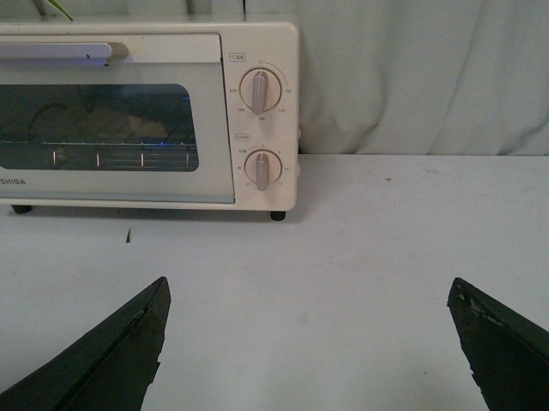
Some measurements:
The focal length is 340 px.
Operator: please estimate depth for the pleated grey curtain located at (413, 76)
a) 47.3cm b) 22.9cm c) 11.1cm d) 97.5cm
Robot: a
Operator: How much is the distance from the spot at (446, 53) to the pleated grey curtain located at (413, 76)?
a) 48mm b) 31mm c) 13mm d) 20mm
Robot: a
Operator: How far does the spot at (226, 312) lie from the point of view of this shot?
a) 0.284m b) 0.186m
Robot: a
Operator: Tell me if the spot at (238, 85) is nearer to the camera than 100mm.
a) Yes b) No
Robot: b
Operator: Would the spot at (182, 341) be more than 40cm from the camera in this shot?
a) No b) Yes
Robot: a
